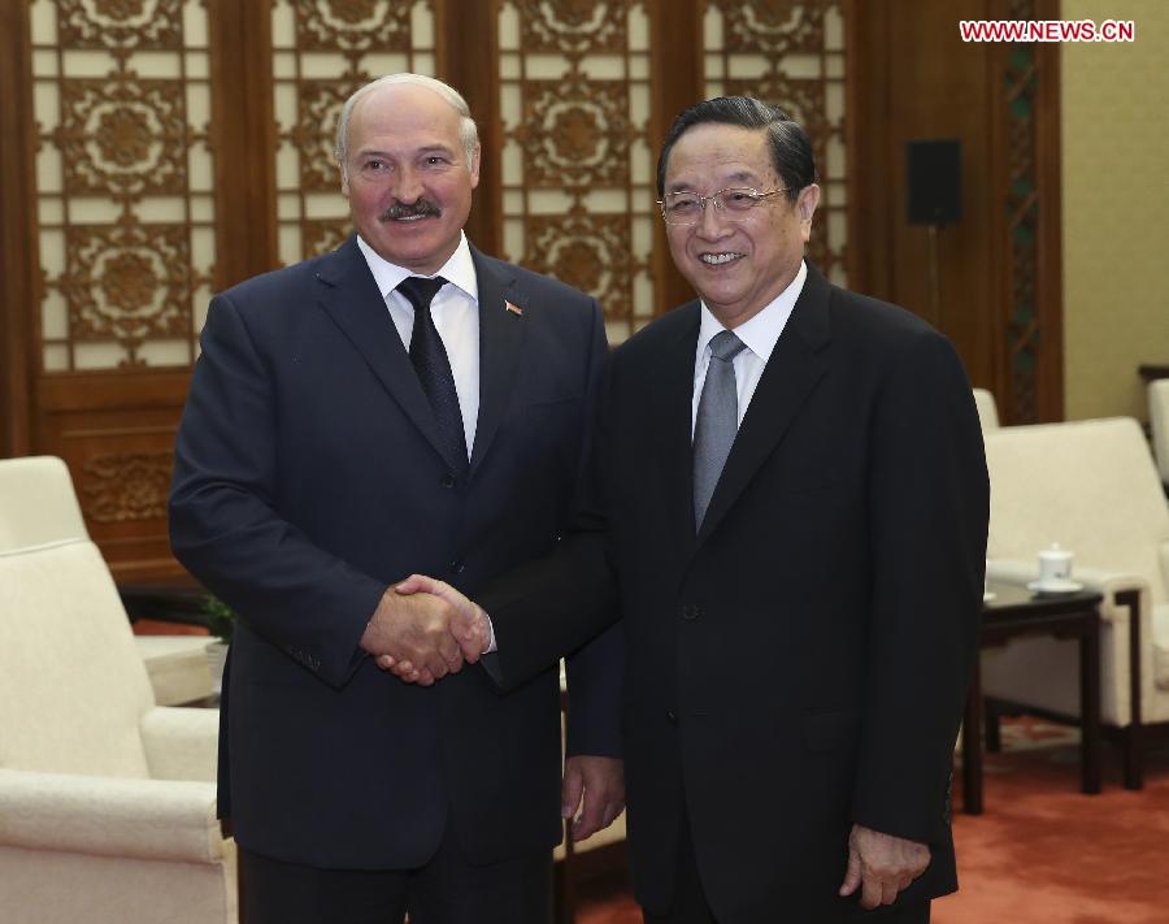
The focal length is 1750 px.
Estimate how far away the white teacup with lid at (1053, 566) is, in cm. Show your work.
Opposite edges: (1055, 542), (1055, 585)
Real size ≈ 11.0 cm
Apparent size = 585 - 542 = 43 px
Distance = focal length · real size / apparent size = 1750 · 11.0 / 43 = 447.7 cm
